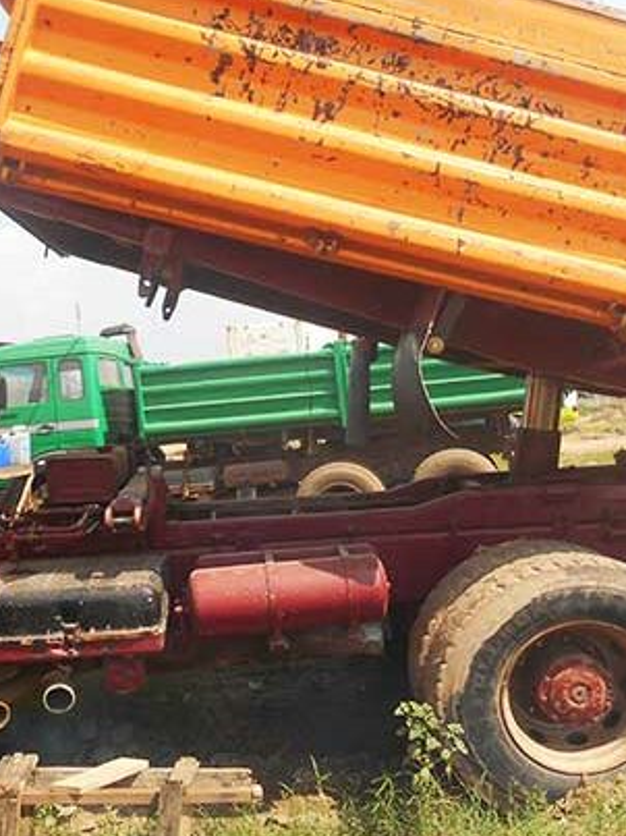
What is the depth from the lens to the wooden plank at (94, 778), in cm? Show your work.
Opposite edges: (56, 791), (148, 761)
Physical span across the line of sight ≈ 34.3 cm
Apparent span = √((148 − 56)² + (791 − 761)²) = 97 px
Focal length ≈ 910 px
Distance from the camera = focal length × physical span ÷ apparent span = 910 × 34.3 ÷ 97 = 321.8 cm
